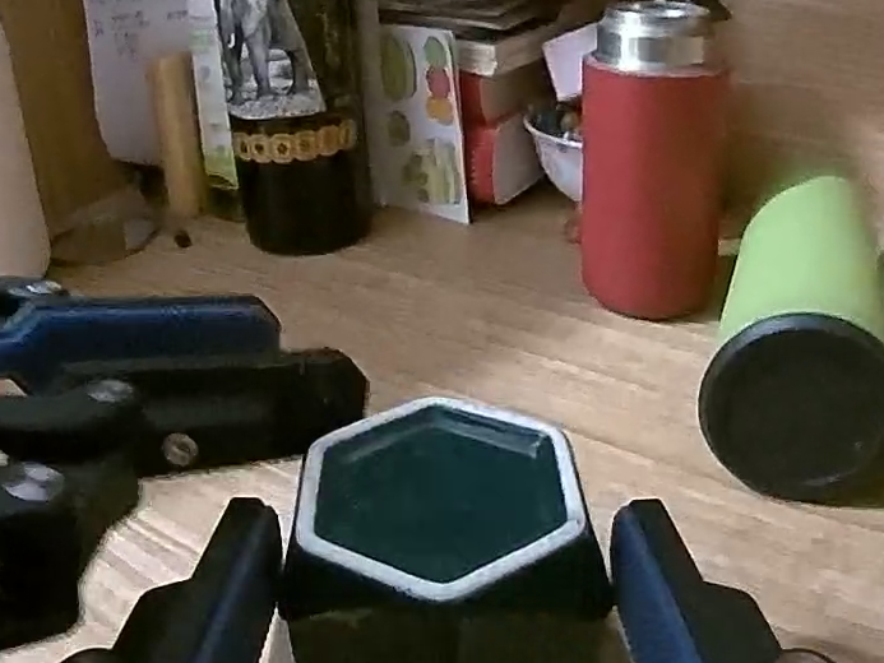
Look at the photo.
width of the red flask seen at column 656, row 87?
A) 0.123 meters
B) 0.084 meters
C) 0.058 meters
C) 0.058 meters
Which is farther away in this picture, the red flask seen at column 656, row 87 or the green tumbler seen at column 805, row 397?
A) the green tumbler
B) the red flask
B) the red flask
